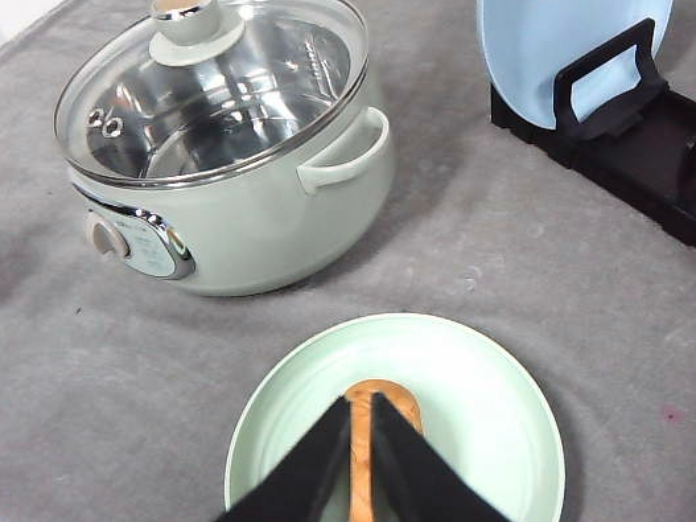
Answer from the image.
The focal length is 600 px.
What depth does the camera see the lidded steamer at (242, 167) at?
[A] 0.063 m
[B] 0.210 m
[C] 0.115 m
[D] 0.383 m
D

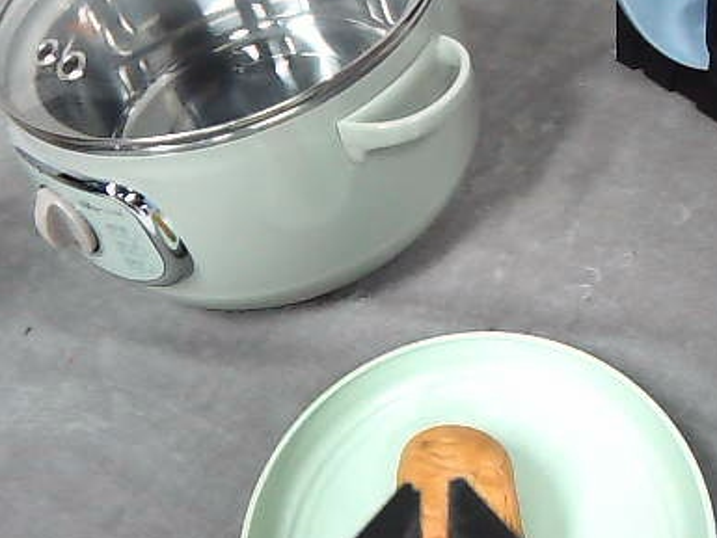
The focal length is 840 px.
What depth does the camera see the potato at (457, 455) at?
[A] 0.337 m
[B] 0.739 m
A

